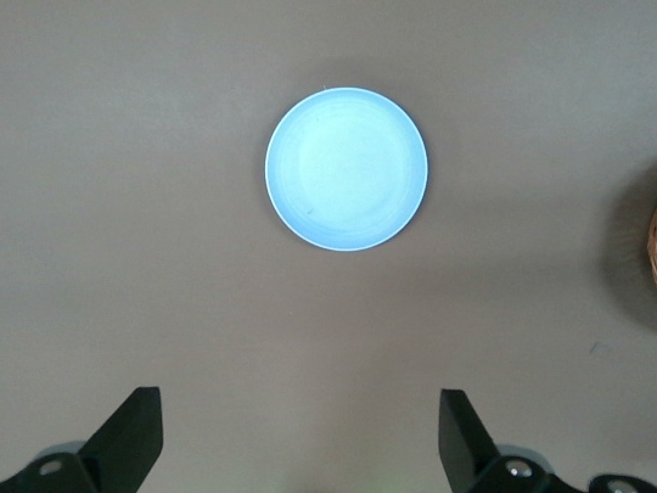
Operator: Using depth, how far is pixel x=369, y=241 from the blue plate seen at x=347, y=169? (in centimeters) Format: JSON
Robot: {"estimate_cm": 9.5}
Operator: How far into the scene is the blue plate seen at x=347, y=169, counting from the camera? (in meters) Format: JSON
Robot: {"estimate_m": 0.597}
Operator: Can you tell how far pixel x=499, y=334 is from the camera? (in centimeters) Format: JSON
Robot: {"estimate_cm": 63.9}
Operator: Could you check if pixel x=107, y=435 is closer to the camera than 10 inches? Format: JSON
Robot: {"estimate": true}
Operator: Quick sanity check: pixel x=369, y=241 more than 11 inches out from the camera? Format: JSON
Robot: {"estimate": true}
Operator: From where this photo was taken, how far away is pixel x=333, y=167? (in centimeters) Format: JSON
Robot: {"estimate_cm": 59.7}
